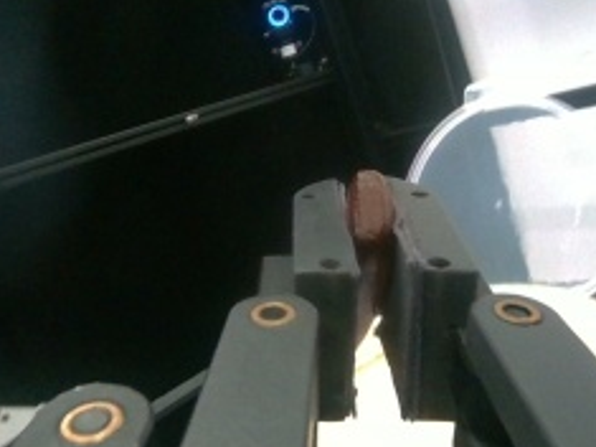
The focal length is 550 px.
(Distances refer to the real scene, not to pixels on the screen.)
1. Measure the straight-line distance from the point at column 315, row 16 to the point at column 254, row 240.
0.68 m
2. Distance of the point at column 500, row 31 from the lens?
1.67 m
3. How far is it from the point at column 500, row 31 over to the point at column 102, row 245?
1.32 m
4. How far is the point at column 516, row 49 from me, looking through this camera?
1.67 m
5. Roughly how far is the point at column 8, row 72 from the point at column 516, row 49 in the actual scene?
1.40 m
